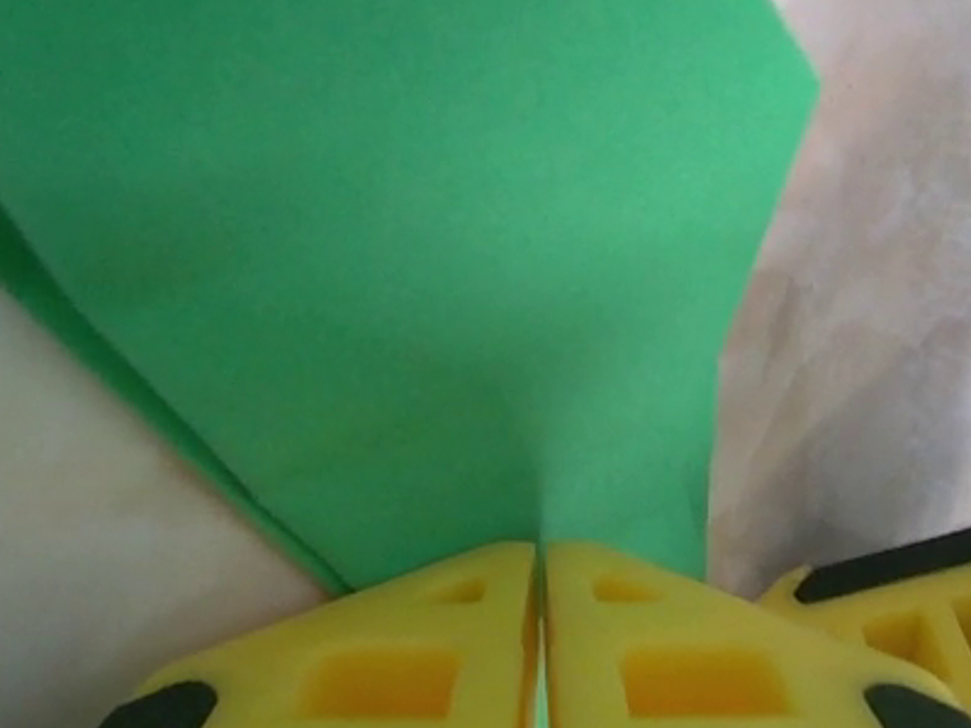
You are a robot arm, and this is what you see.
The straight-line distance between the gripper tips and the green paper sheet at (x=290, y=1) is 0.060 m.
